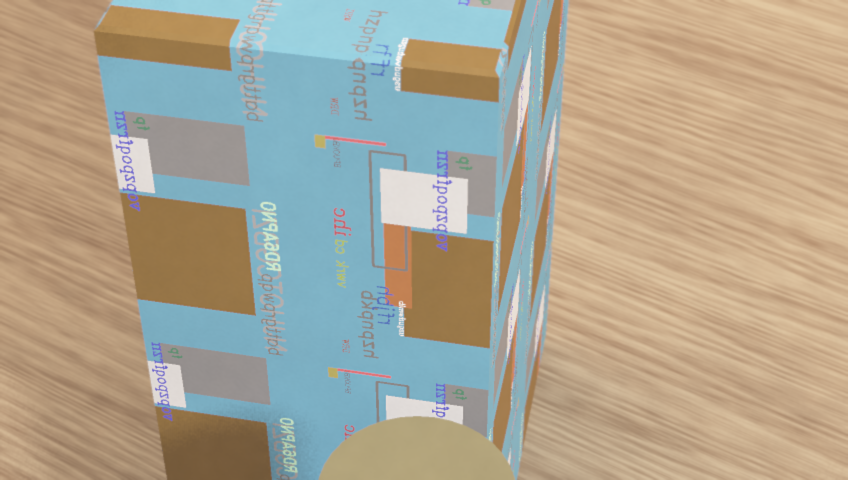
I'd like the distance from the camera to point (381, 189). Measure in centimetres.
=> Approx. 27.5 cm
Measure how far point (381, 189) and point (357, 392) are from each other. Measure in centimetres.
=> Approx. 5.1 cm
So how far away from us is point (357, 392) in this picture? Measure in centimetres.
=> Approx. 31.0 cm
